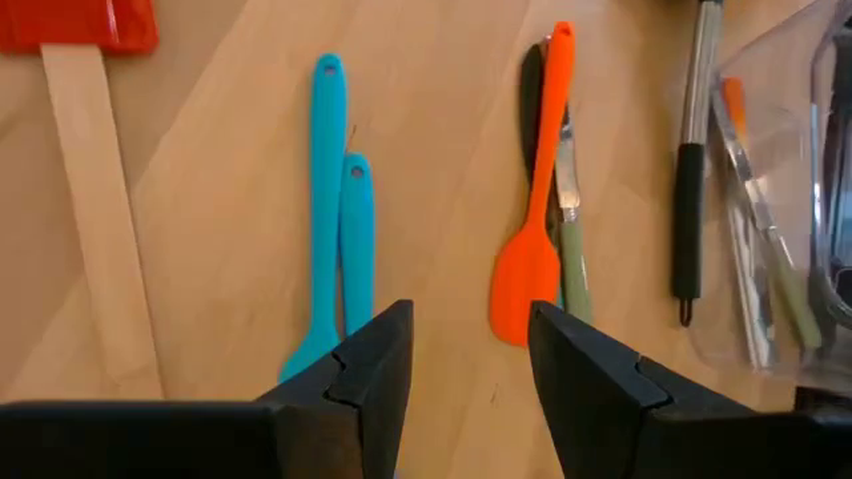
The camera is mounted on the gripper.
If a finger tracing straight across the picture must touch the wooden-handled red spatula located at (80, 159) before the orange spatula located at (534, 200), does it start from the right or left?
left

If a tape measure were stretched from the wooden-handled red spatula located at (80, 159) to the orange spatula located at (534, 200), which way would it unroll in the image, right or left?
right

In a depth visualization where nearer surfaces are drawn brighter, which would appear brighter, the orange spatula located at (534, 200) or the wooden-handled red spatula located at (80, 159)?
the wooden-handled red spatula

